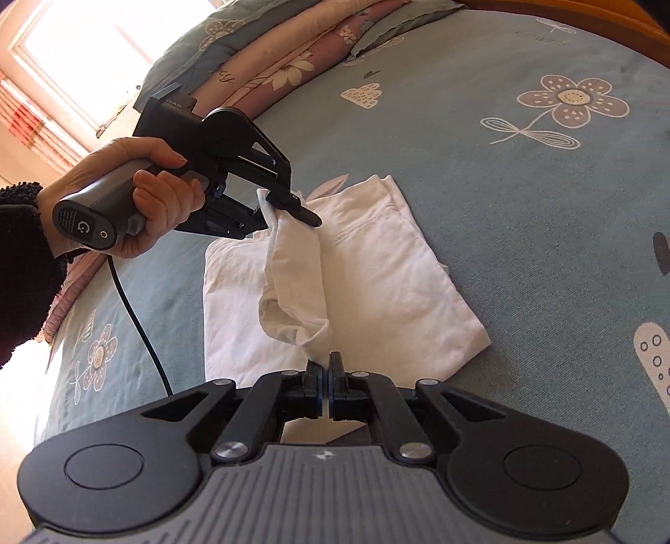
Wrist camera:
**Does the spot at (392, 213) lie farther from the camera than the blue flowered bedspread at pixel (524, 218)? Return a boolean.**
True

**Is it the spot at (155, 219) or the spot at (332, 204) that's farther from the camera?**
spot at (332, 204)

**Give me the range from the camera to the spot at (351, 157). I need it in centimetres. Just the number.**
39.3

